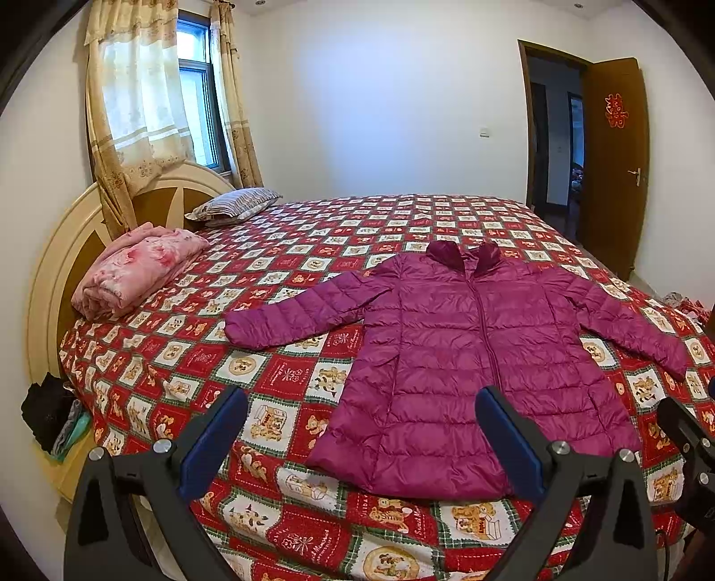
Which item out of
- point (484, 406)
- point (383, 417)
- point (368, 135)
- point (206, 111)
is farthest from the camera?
point (368, 135)

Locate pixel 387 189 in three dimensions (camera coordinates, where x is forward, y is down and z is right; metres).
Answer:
(2.241, -1.020, 0.233)

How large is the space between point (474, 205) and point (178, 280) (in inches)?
53.42

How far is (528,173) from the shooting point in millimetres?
1946

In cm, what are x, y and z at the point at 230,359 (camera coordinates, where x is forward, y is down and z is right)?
(46.3, 9.6, -24.0)

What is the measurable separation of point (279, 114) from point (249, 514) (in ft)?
8.695

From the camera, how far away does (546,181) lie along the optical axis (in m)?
3.067

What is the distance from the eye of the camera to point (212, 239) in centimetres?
119.6

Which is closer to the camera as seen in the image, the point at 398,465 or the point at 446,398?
the point at 398,465

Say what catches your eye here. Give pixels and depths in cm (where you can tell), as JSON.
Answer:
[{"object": "magenta quilted puffer jacket", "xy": [474, 349], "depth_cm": 40.1}, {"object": "wooden headboard", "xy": [49, 259]}, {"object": "bed", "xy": [286, 250], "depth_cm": 88.5}, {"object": "folded pink blanket", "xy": [134, 268], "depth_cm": 67.6}, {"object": "striped pillow", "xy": [237, 206], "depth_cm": 137.8}]

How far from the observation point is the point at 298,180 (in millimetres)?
2279

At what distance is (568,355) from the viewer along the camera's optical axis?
1.112ft

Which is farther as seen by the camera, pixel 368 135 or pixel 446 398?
pixel 368 135

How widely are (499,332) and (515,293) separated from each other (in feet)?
0.441

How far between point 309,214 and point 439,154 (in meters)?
1.416

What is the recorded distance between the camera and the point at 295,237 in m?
1.027

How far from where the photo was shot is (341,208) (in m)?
1.367

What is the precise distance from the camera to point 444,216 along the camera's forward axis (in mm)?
1107
